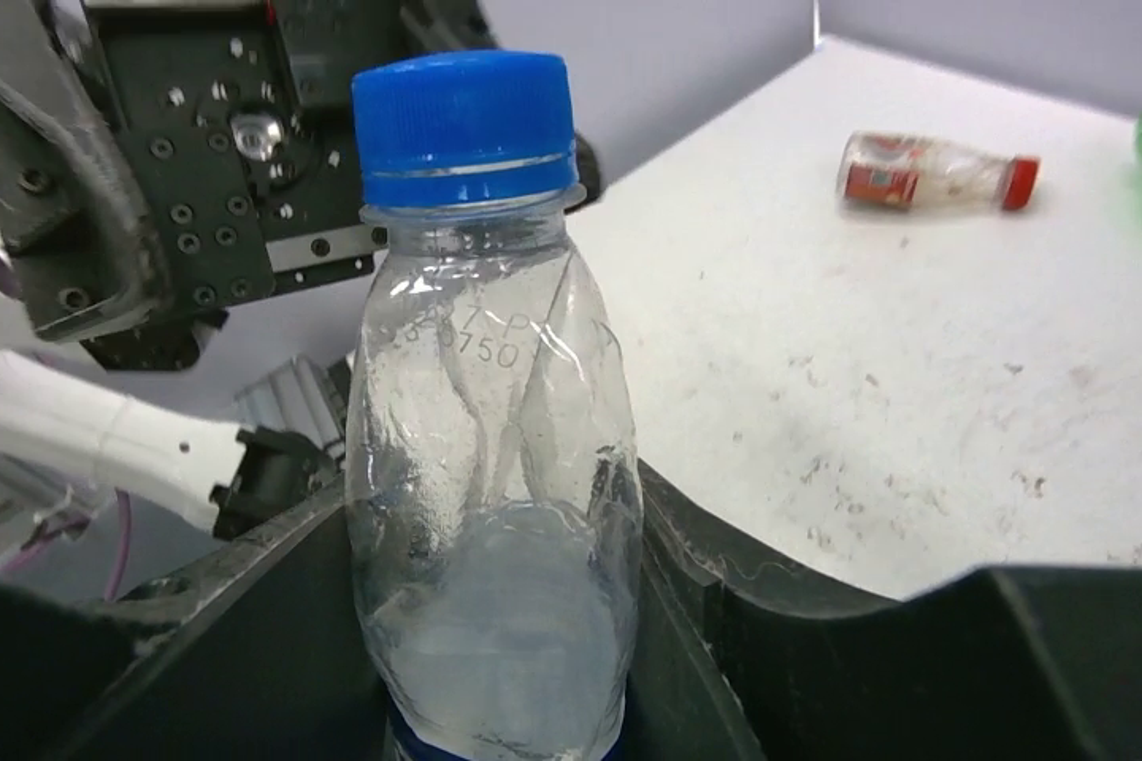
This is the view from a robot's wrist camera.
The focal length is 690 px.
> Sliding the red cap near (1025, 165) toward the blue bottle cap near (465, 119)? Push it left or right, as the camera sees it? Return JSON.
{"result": "left"}
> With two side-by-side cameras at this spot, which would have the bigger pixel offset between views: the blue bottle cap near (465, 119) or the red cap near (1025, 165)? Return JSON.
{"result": "the blue bottle cap"}
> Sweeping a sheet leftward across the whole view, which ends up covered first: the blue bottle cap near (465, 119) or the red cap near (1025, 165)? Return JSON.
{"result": "the red cap"}
